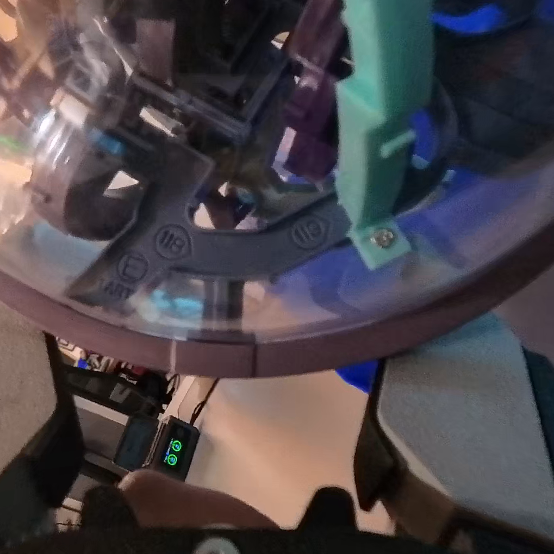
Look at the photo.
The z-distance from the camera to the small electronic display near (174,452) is 56.9 centimeters.
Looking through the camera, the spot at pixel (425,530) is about 6.9 centimeters away.
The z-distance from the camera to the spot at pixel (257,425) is 47.4 centimeters.
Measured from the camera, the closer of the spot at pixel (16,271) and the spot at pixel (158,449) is the spot at pixel (16,271).
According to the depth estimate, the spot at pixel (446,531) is 6.5 centimeters from the camera.
